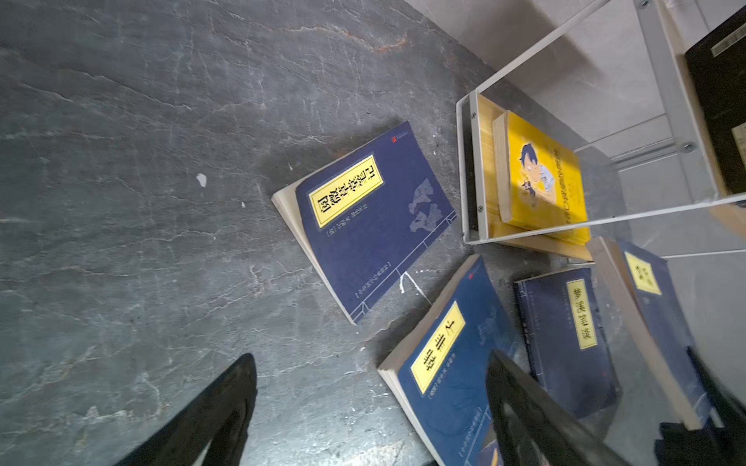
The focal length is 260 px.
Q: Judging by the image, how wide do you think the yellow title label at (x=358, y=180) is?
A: I'd put it at 30mm.
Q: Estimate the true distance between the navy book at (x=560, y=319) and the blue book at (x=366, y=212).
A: Around 333mm.
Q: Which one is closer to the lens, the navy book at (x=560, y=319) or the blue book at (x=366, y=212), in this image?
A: The blue book.
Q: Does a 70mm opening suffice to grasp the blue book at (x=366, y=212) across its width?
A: no
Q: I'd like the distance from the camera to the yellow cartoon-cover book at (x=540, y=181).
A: Estimated at 376mm.
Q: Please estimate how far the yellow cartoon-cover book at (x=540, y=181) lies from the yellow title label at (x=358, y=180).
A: Looks like 282mm.
